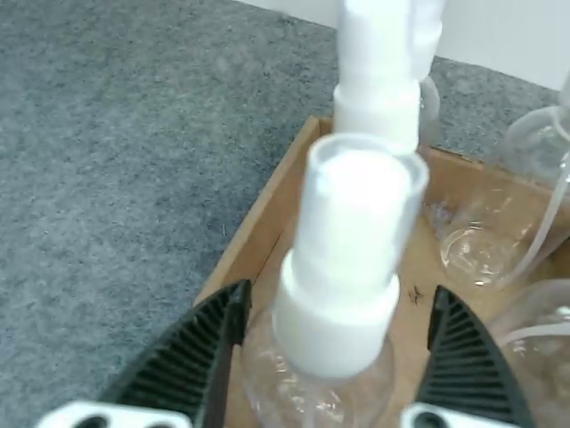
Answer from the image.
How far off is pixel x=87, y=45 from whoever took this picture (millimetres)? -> about 313 millimetres
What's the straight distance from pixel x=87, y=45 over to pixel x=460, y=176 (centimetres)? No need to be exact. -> about 29 centimetres
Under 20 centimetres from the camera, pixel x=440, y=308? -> yes
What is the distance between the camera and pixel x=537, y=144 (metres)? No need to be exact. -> about 0.14 metres
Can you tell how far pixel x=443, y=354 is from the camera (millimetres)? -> about 95 millimetres
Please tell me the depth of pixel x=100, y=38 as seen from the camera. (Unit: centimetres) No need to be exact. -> about 32 centimetres
